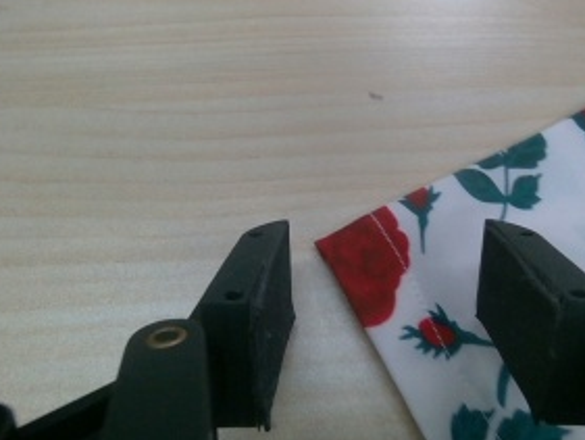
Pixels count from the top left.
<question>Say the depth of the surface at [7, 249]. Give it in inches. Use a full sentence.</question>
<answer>The surface at [7, 249] appears at a camera distance of 4.9 inches.</answer>
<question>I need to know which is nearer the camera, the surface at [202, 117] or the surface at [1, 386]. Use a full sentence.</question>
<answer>Looking at the surface at [202, 117] and the surface at [1, 386], the camera sits closer to the surface at [1, 386].</answer>
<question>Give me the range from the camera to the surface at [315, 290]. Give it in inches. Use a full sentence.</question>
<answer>The z-distance from the camera to the surface at [315, 290] is 4.6 inches.</answer>
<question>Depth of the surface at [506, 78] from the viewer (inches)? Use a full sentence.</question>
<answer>Seen from the camera, the surface at [506, 78] lies at a depth of 5.6 inches.</answer>
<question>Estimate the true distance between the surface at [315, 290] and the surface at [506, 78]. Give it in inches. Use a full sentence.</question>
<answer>Taking depth into account, the surface at [315, 290] and the surface at [506, 78] are 3.8 inches apart.</answer>
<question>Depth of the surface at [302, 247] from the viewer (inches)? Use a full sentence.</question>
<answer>The distance between the camera and the surface at [302, 247] comes out to 4.8 inches.</answer>
